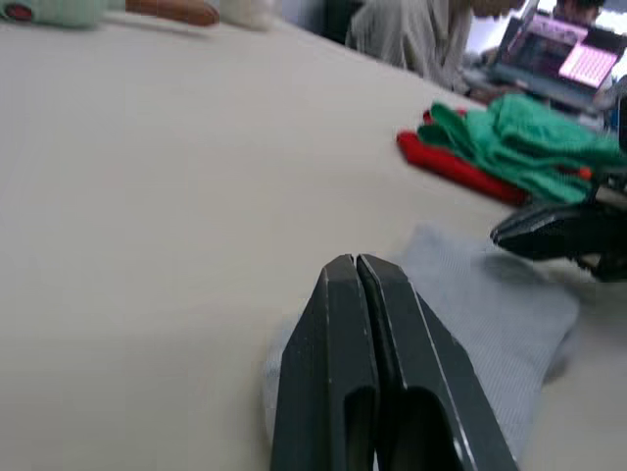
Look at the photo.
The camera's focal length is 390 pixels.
Q1. For this image, determine the depth of the surface at (x=526, y=134).
A1. 15.0 inches

Q2. For this image, determine the depth of the surface at (x=61, y=24).
A2. 14.9 inches

Q3. For this image, determine the depth of the surface at (x=358, y=323).
A3. 2.6 inches

Q4. For this image, determine the depth of the surface at (x=250, y=397).
A4. 4.7 inches

Q5. For this image, determine the depth of the surface at (x=532, y=141).
A5. 14.5 inches

Q6. For this image, determine the depth of the surface at (x=531, y=344).
A6. 6.4 inches

Q7. Depth estimate for the surface at (x=458, y=158), please.
A7. 14.0 inches

